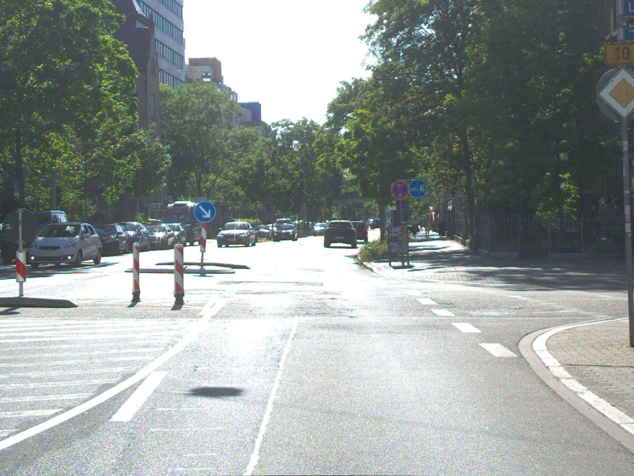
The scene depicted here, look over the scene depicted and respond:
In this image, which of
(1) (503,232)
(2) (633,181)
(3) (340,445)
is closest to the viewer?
(3) (340,445)

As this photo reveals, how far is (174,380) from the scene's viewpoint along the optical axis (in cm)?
1226

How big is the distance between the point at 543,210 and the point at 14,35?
930 inches

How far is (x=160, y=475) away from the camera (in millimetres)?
7970

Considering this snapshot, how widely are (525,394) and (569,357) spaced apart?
2.88 m

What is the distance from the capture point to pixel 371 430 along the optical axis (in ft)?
31.3

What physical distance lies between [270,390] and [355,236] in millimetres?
63904

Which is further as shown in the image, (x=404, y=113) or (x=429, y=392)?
(x=404, y=113)

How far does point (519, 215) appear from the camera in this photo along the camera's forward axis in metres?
49.5

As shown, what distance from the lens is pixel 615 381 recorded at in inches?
489

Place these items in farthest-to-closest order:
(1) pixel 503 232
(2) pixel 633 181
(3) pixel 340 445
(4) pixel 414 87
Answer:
(4) pixel 414 87
(2) pixel 633 181
(1) pixel 503 232
(3) pixel 340 445

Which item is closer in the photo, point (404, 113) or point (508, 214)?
point (508, 214)

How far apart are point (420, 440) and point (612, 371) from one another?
4548 millimetres

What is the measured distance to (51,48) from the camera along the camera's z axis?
4691 cm

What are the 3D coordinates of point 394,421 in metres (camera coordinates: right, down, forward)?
(0.58, 1.35, 10.08)

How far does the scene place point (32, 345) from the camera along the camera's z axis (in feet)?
50.4

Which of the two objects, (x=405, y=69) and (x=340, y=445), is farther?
(x=405, y=69)

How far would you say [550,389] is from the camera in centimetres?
1196

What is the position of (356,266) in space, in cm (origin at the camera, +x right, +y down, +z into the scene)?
(126, 91, 4306)

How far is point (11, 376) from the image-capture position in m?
12.6

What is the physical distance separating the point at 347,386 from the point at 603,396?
2200 millimetres

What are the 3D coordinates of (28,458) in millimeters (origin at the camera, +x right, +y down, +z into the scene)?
(-1779, 1351, 8364)

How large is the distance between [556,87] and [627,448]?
37937 mm
